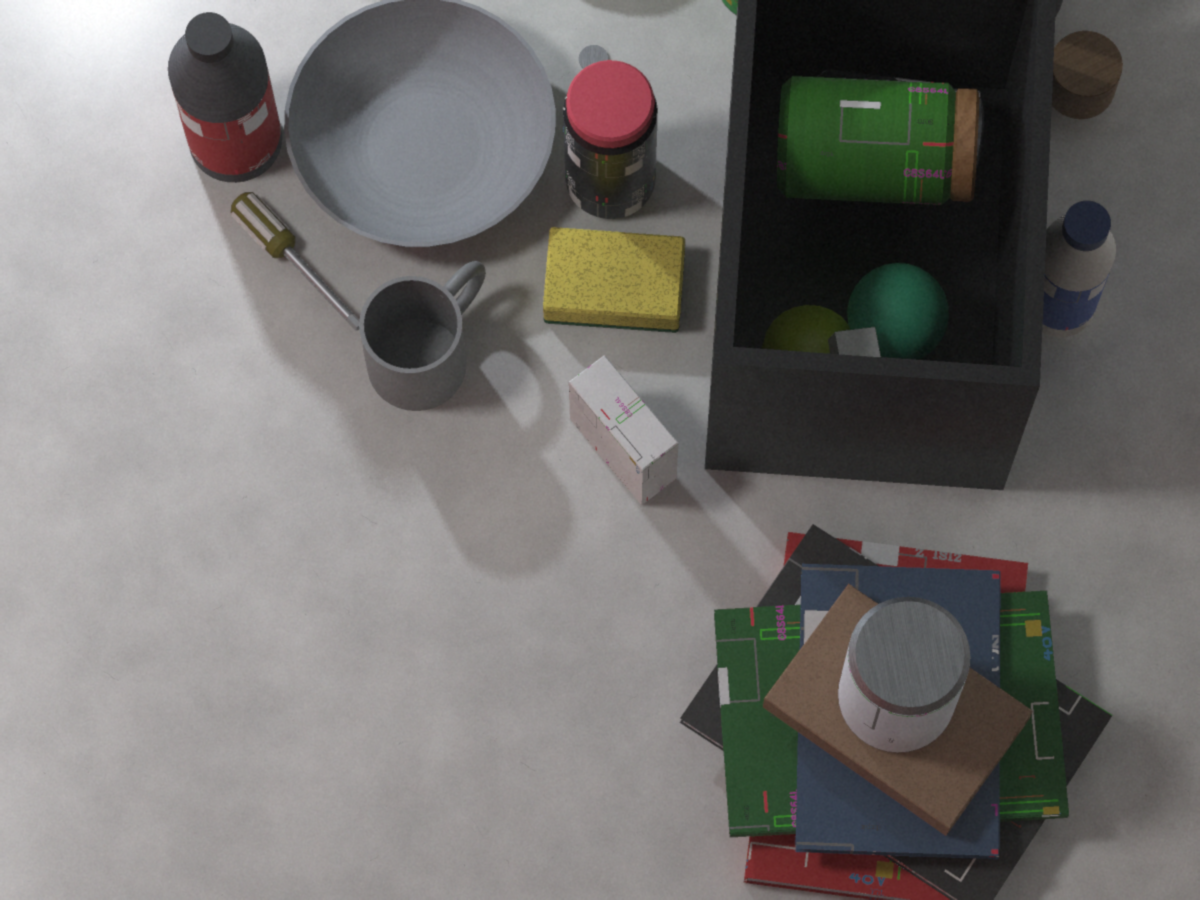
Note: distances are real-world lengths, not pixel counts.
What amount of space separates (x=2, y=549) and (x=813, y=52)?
64.1cm

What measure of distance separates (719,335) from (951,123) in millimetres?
215

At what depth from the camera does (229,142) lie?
2.451 metres

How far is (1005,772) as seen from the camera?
92.54 inches

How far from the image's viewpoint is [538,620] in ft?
7.959

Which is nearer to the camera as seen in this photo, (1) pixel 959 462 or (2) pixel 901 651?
(2) pixel 901 651

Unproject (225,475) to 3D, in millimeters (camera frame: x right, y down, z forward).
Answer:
(-251, 17, 2457)

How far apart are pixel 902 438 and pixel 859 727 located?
19.6 cm

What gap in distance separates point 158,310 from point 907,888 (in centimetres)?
63.8

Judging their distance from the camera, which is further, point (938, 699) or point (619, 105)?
point (619, 105)

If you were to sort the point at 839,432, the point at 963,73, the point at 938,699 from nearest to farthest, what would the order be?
the point at 938,699
the point at 839,432
the point at 963,73

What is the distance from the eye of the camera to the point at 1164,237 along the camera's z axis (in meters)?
2.506

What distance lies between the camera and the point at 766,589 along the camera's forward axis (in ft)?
7.979

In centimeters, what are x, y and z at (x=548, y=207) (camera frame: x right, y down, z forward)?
(-3.5, -16.6, 251.4)

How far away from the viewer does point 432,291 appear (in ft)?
7.955

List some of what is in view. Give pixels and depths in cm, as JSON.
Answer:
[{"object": "box", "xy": [623, 430], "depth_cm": 238.1}, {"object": "jar", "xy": [877, 141], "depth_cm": 232.3}]

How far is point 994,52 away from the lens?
247.8cm

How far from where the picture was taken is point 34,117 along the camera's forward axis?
8.316ft
